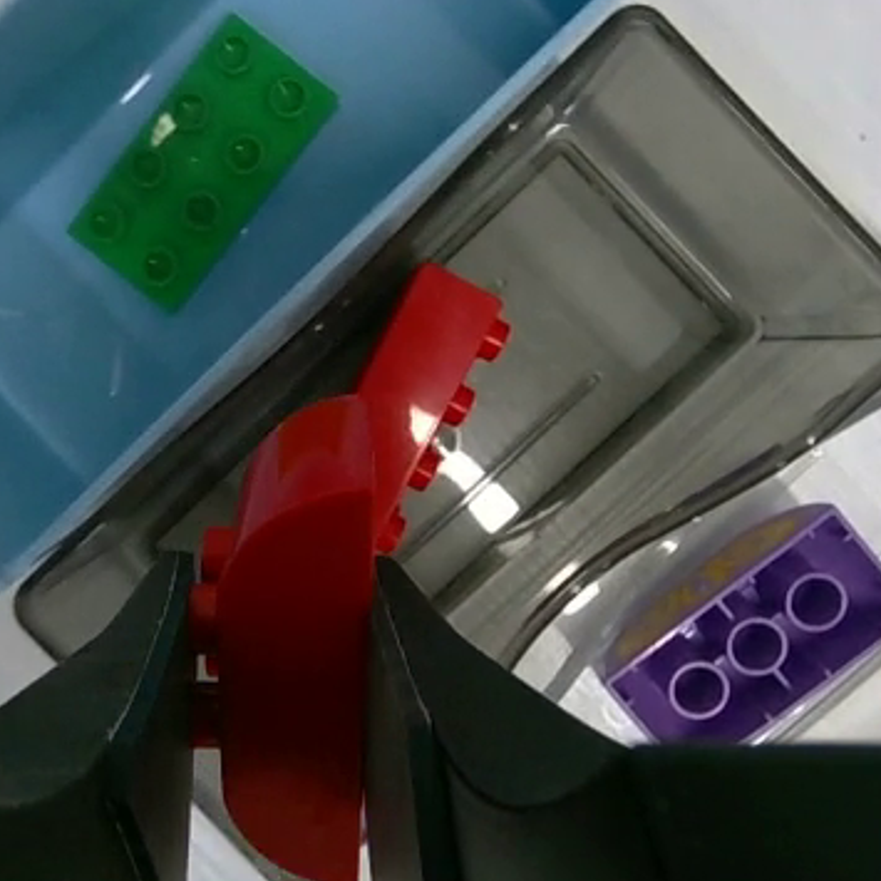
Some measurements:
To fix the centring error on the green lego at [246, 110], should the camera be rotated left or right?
Left.

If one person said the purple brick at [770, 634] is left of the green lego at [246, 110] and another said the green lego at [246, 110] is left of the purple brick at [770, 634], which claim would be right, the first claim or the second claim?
The second claim.

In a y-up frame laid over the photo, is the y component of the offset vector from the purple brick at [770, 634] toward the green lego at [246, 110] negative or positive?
Positive.

